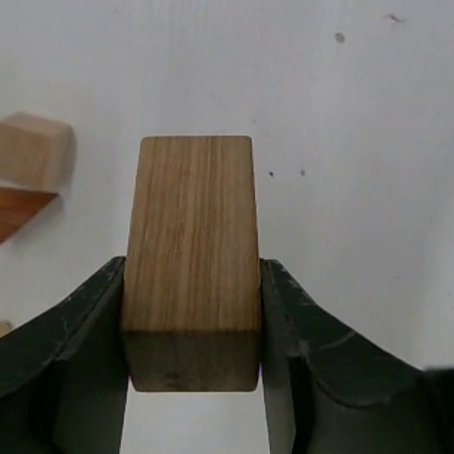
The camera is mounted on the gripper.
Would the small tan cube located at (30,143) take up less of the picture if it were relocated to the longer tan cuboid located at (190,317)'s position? No
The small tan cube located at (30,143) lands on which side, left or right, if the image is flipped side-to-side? Right
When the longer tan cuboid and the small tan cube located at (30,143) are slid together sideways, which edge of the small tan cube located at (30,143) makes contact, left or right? Right
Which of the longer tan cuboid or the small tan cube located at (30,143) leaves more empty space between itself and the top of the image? The longer tan cuboid
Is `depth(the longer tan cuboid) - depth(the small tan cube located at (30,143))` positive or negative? Negative
